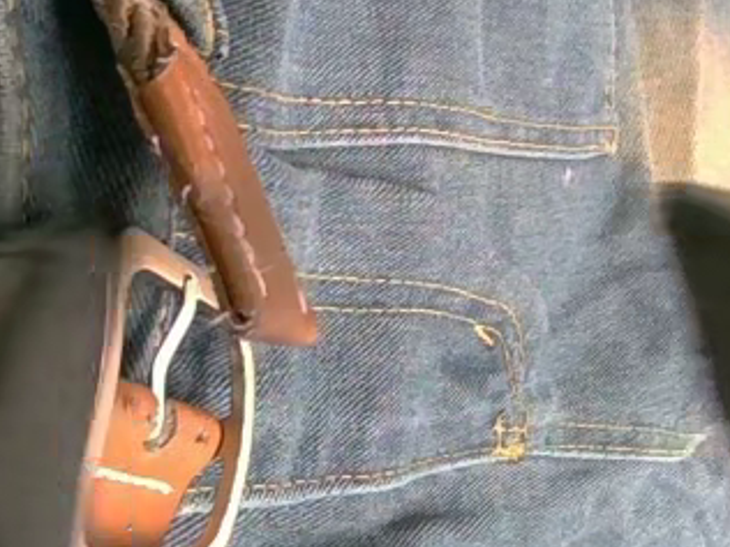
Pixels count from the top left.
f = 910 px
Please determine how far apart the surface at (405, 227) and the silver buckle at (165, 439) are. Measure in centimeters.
Close to 8.8cm.
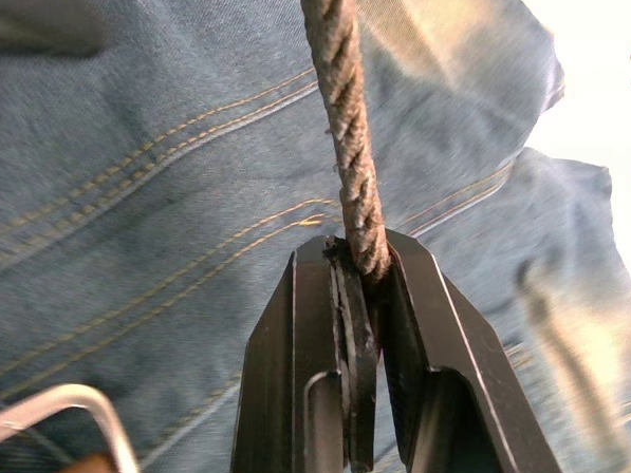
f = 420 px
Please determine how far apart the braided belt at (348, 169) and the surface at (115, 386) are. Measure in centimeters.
Close to 10.4cm.
